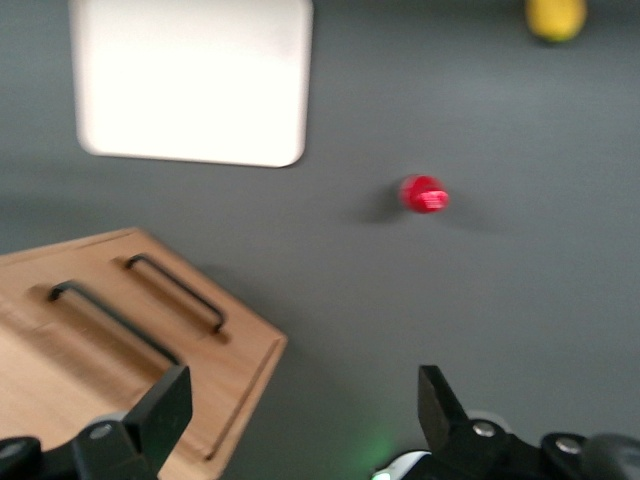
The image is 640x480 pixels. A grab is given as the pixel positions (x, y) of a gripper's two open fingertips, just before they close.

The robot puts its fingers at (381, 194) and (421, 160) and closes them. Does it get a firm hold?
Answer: No

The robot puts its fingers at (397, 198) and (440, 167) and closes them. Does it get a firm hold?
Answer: No

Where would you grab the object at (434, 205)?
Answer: [[417, 171], [437, 225]]

